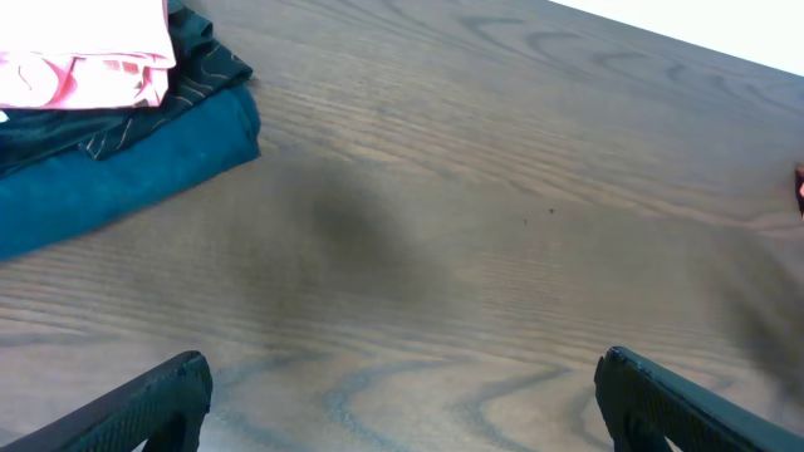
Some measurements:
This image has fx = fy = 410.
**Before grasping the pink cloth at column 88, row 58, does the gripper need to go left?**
Yes

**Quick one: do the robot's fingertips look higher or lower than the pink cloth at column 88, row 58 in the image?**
Lower

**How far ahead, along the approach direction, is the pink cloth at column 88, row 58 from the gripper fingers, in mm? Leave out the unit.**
195

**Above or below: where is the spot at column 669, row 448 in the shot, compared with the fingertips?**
Below

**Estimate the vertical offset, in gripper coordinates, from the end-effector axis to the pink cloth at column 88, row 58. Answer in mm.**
56 up

